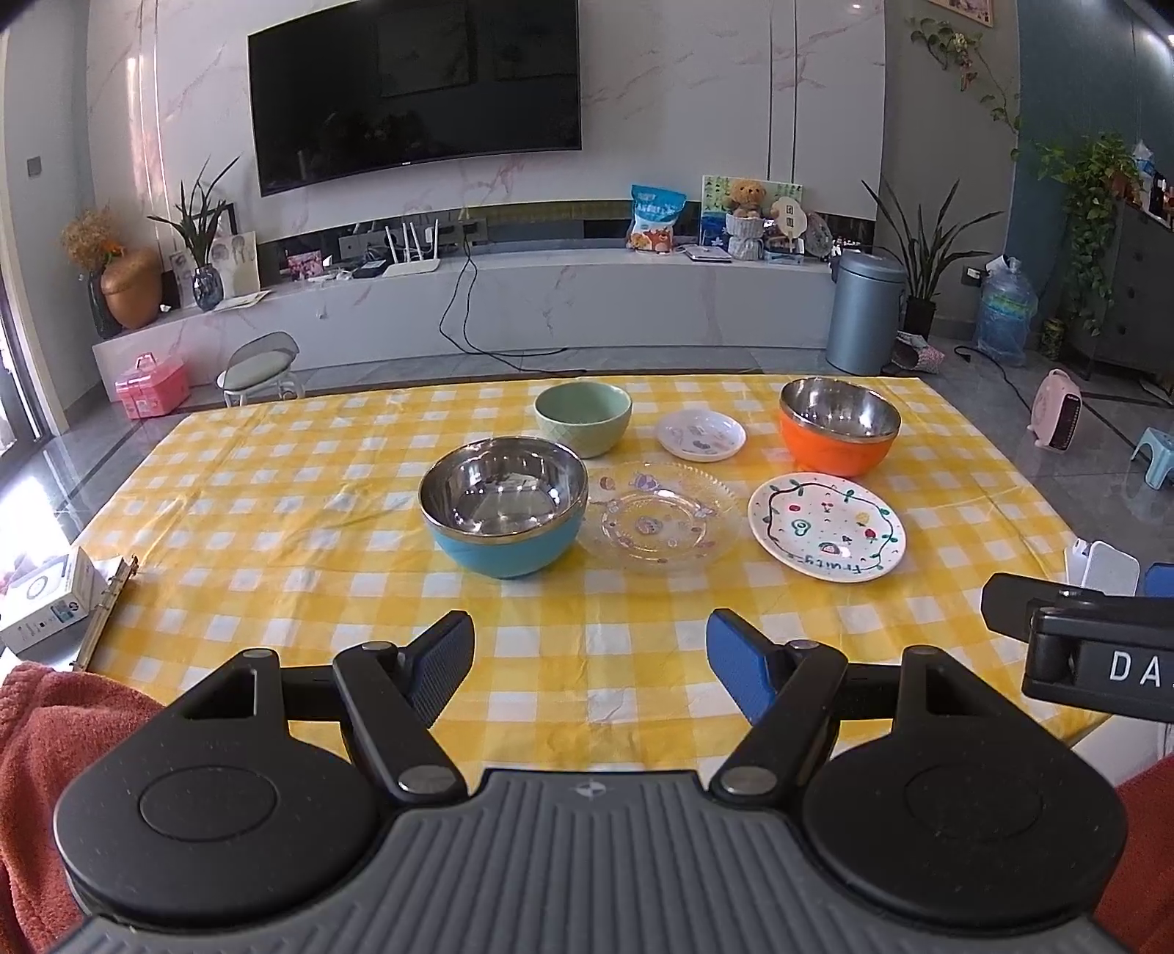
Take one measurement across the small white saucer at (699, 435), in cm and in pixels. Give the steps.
True span: about 9.4 cm
Edges: (660, 419), (740, 451)
Apparent span = sqrt((740 - 660)^2 + (451 - 419)^2) = 86 px
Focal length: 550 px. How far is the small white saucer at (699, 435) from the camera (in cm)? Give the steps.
Distance = focal length * true span / apparent span = 550 * 9.4 / 86 = 60.1 cm
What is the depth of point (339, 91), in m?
1.40
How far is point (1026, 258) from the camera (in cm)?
179.7
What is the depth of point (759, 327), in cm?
182.0
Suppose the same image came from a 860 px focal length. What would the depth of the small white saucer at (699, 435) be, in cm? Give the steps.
Distance = focal length * true span / apparent span = 860 * 9.4 / 86 = 94.0 cm
